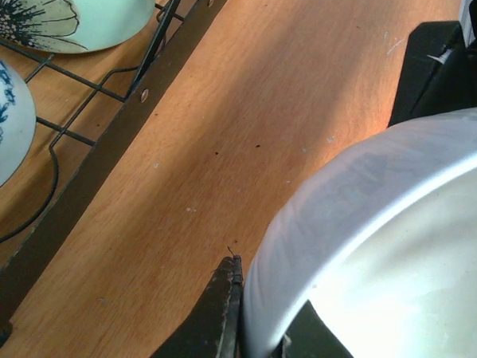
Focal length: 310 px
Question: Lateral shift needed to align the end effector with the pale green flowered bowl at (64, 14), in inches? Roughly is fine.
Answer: That's 4 inches to the left.

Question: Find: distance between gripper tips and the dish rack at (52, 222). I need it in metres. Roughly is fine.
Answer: Distance is 0.09 metres.

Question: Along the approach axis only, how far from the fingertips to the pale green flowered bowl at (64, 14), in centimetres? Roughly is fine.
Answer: Approximately 13 centimetres.

